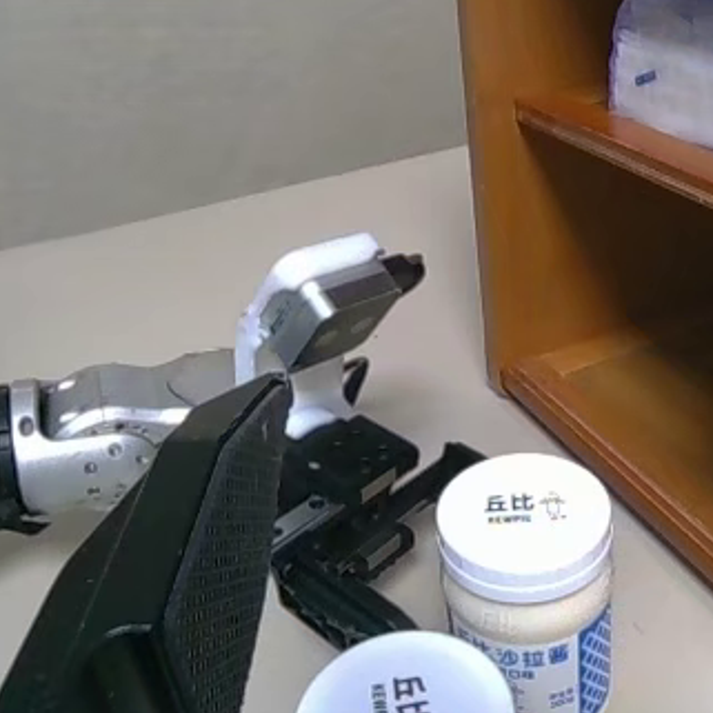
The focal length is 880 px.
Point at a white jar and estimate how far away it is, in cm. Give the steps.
Position in the image: (525, 518)
Edges: (449, 605), (609, 605)
Size in pixels = 609 - 449 = 160 px
Physical size ≈ 4.6 cm
Distance from the camera = focal length * physical size / size in pixels = 880 * 4.6 / 160 = 25.3 cm
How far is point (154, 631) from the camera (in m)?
0.07
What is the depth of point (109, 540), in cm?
7.5
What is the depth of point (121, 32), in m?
0.85
